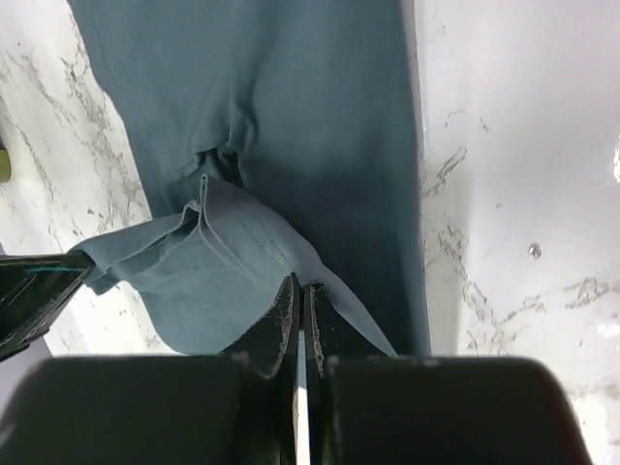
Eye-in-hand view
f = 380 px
Q: how much deeper in the frame is the spot at pixel x=427, y=31 than the spot at pixel x=314, y=285
A) 64 mm
B) 14 mm
C) 29 mm
A: C
Q: need distance the spot at pixel x=74, y=249 to the spot at pixel x=76, y=231
A) 91 mm
B) 60 mm
C) 208 mm
D) 137 mm
A: C
Q: Going by depth from the camera, is the spot at pixel x=171, y=159 the nearer one relative to the spot at pixel x=520, y=343?
A) No
B) Yes
A: A
Q: Judging from the image, how far is the spot at pixel x=314, y=285 from the spot at pixel x=520, y=343?
A) 196 mm
B) 297 mm
C) 85 mm
D) 129 mm
A: D
Q: distance from camera to the spot at pixel x=199, y=100?
A) 248 mm
B) 439 mm
A: A
